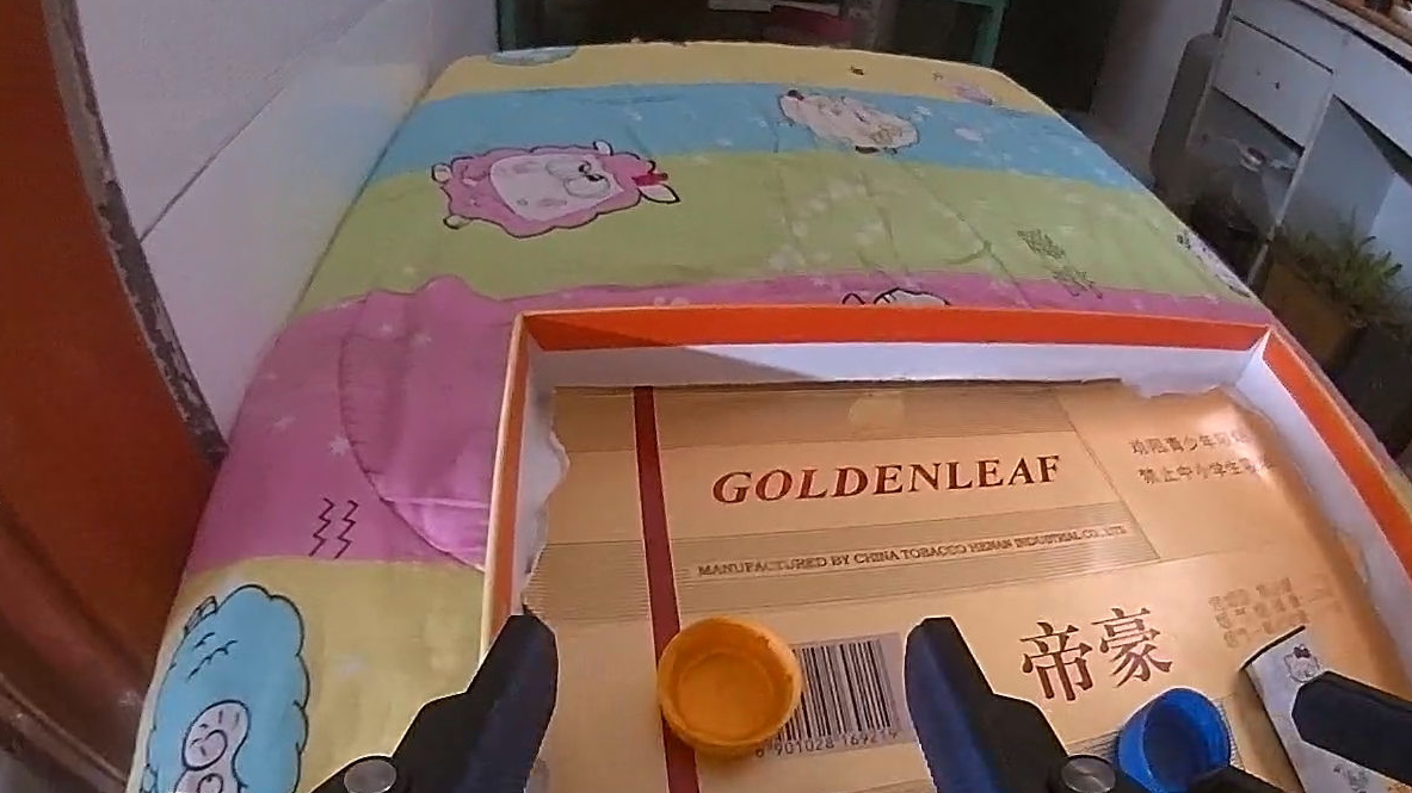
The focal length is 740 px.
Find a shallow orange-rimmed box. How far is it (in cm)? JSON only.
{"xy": [627, 347], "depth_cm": 22.2}
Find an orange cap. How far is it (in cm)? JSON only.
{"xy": [726, 675], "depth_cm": 15.7}
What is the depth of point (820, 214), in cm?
33.6
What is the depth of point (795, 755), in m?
0.153
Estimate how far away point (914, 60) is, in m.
0.579
